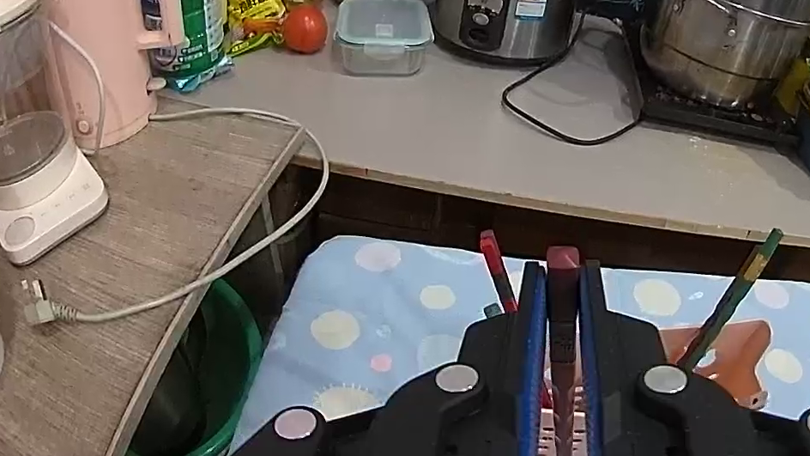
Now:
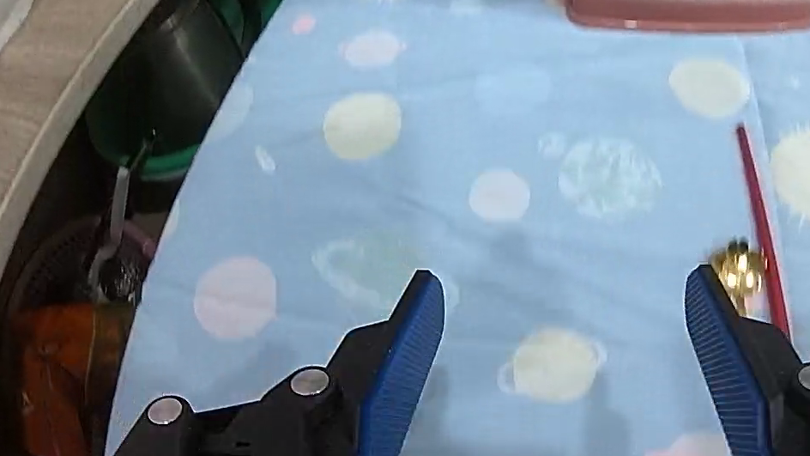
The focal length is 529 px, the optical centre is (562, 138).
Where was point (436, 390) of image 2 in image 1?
out of view
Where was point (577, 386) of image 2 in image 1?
out of view
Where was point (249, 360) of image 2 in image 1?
out of view
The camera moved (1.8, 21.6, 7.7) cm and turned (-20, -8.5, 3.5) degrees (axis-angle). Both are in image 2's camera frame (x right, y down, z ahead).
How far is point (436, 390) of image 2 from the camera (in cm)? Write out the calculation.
Match in image 1: out of view, so can't triangulate
Depth ≈ 19.8 cm
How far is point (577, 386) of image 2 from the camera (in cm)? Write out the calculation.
Match in image 1: out of view, so can't triangulate
Depth ≈ 20.3 cm
